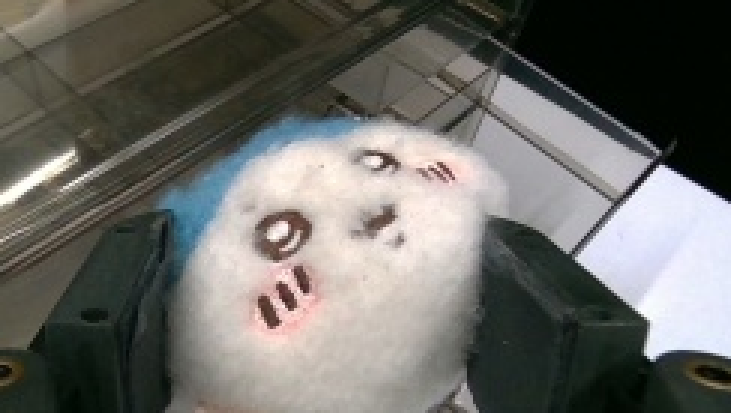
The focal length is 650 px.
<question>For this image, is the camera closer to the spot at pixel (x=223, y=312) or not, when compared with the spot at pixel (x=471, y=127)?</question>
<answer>yes</answer>
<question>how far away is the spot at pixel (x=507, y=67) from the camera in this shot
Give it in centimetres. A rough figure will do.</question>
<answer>25 cm</answer>
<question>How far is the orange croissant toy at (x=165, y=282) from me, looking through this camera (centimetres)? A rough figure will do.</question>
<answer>This photo doesn't show any orange croissant toy.</answer>
